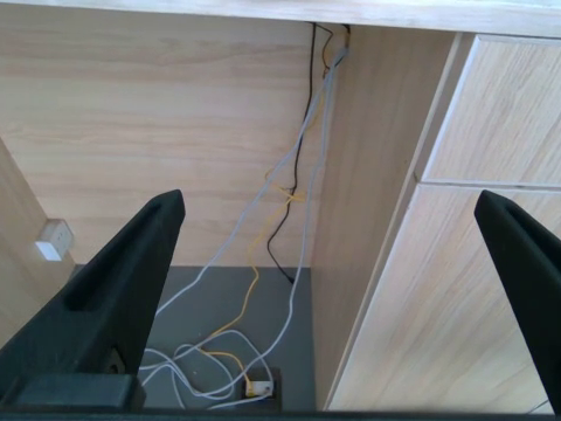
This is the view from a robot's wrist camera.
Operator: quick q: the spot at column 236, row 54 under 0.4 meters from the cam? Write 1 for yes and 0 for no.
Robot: 0
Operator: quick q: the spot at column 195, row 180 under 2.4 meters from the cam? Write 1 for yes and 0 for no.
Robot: 1
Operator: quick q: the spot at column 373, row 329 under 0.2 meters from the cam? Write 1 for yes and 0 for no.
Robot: 0
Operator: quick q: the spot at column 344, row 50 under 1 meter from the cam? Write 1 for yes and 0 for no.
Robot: 1
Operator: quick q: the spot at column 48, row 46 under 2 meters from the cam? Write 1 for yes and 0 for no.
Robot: 1
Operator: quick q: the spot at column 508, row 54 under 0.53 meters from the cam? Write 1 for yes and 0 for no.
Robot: 1
